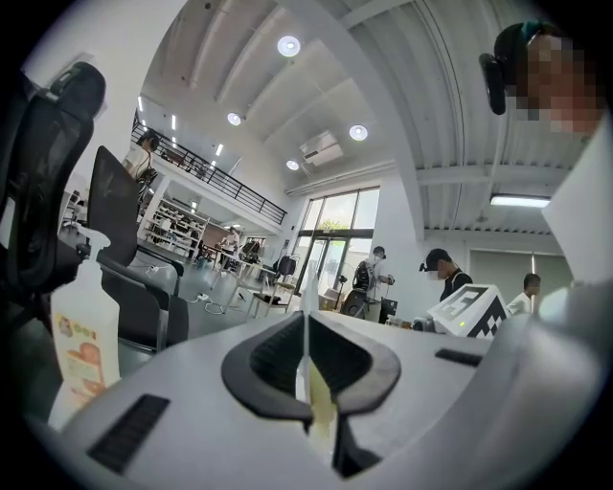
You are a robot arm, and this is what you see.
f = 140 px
How far off is the spot at [269, 140] from whoever took this picture? I need it in m. Tell me briefly. About 5.32m.
Distance of the spot at [392, 244] from the lens? I need it in m. Tell me briefly. The depth is 3.41m.
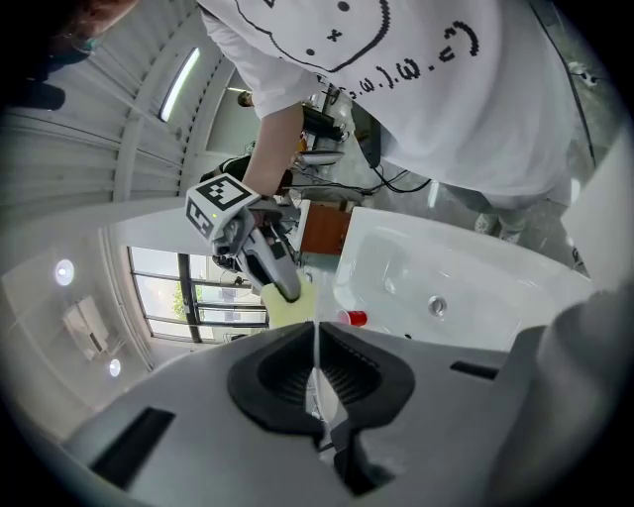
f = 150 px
How far off is the spot at [371, 268] from whoever took this picture? I need it in m. Tell me briefly. About 0.51m.
Distance of the spot at [190, 165] from the lens? I need it in m. Tell me briefly. The depth is 2.50m.
